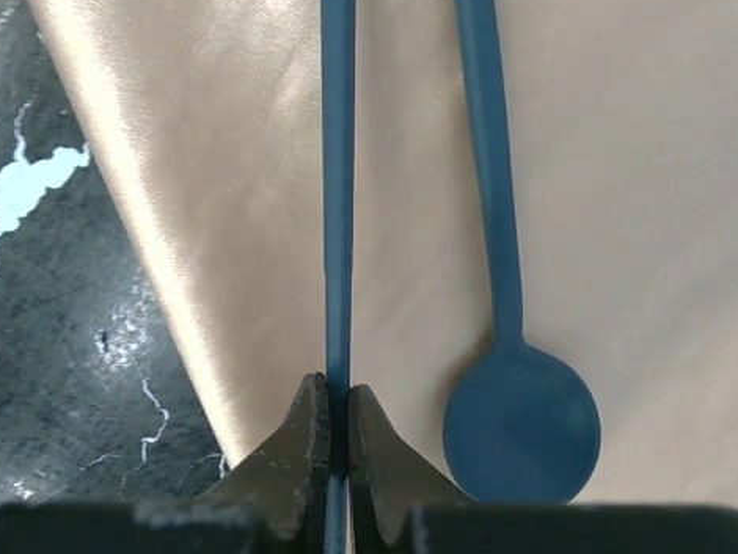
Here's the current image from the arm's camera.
Prompt: I want to know how far the spot at pixel (200, 477) is from the camera.
[A] 25.6 centimetres
[B] 38.4 centimetres
[C] 17.1 centimetres
Response: C

Prompt: Compute the norm of the vector from the spot at pixel (548, 355) to the spot at pixel (73, 209).
[A] 12.3 centimetres
[B] 32.9 centimetres
[C] 20.1 centimetres
Response: A

Prompt: What distance separates the spot at pixel (168, 361) from the camera?
[A] 15.8 centimetres
[B] 7.9 centimetres
Response: A

Prompt: Compute the depth of the spot at pixel (443, 433) in camera coordinates.
[A] 16.4 centimetres
[B] 8.1 centimetres
Response: A

Prompt: Does the spot at pixel (197, 292) sit beyond the 20 centimetres mark from the camera?
[A] No
[B] Yes
Response: A

Prompt: Checking: how far is the spot at pixel (501, 255) from the spot at pixel (200, 477)?
[A] 10.4 centimetres
[B] 5.5 centimetres
Response: A

Prompt: How long would a straight line from the spot at pixel (443, 433) to the spot at pixel (197, 292) be?
[A] 0.8 centimetres
[B] 7.5 centimetres
[C] 3.5 centimetres
[D] 1.7 centimetres
Response: B

